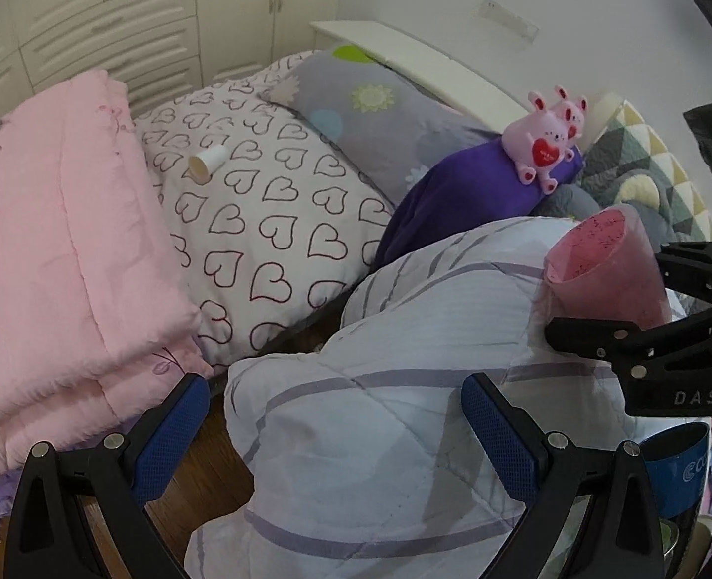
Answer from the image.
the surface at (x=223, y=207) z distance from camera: 612 millimetres
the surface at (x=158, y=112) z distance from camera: 726 millimetres
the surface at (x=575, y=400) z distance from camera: 118 millimetres
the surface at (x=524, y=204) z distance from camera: 426 millimetres
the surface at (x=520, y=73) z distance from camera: 788 millimetres
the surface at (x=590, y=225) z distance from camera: 127 millimetres
